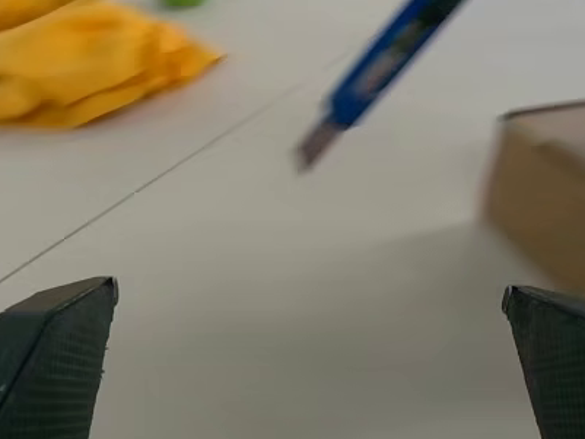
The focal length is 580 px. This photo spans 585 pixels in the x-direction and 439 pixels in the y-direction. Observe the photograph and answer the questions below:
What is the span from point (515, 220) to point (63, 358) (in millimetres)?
248

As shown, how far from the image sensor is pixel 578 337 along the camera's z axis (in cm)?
8.0

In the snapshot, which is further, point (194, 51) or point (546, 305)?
point (194, 51)

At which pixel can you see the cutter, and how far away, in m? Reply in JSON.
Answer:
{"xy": [407, 22], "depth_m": 0.181}

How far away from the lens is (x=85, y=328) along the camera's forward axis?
0.09m

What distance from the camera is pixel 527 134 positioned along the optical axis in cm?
26.9

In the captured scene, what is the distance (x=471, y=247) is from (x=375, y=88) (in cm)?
12.7

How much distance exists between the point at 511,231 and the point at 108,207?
21.0cm

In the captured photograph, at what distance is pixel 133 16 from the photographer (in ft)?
1.45

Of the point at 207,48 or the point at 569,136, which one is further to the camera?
the point at 207,48

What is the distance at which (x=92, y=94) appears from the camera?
407 mm

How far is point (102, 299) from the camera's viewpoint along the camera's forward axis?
0.307 ft

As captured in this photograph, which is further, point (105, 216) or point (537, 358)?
point (105, 216)

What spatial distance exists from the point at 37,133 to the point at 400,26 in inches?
11.23

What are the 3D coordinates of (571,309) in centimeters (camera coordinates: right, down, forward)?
(4.0, 1.3, 8.3)

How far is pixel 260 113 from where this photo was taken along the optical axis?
403 mm

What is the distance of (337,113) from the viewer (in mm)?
187

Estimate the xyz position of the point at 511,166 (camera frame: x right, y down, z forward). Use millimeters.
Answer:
(104, -25, 279)
